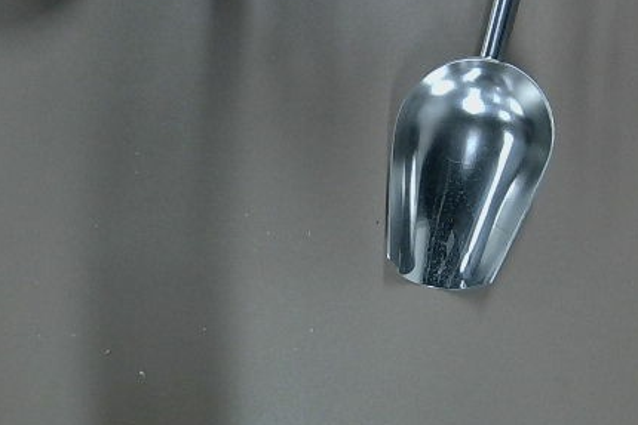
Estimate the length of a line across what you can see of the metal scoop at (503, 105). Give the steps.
Real size ≈ 8.3 cm
Opposite edges: (428, 75), (552, 125)
Size in pixels = √((552 - 428)² + (125 - 75)²) = 134 px
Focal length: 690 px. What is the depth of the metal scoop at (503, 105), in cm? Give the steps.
Distance from the camera = focal length × real size / size in pixels = 690 × 8.3 / 134 = 42.7 cm
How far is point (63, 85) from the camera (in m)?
0.457
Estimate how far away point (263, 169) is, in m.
0.458
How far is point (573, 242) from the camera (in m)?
0.461
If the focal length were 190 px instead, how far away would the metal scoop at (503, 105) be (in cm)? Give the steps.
Distance from the camera = focal length × real size / size in pixels = 190 × 8.3 / 134 = 11.8 cm
